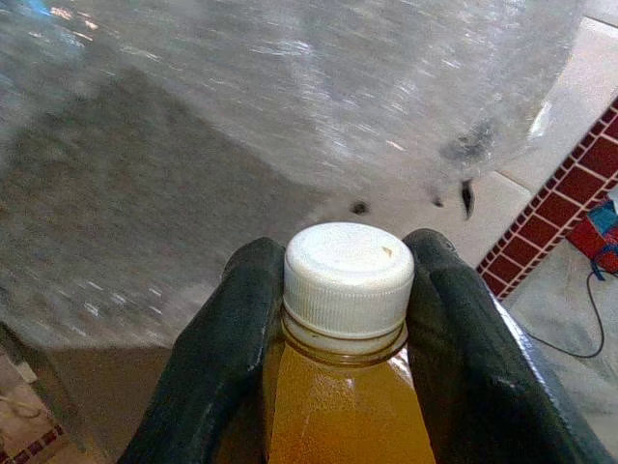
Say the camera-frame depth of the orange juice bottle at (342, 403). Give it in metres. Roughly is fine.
I'd estimate 0.08 metres.
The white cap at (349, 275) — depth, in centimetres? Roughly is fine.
Its depth is about 7 centimetres.
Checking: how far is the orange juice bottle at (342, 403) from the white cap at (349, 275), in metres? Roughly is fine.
Best guess: 0.03 metres.
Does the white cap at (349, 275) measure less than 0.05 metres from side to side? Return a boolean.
true
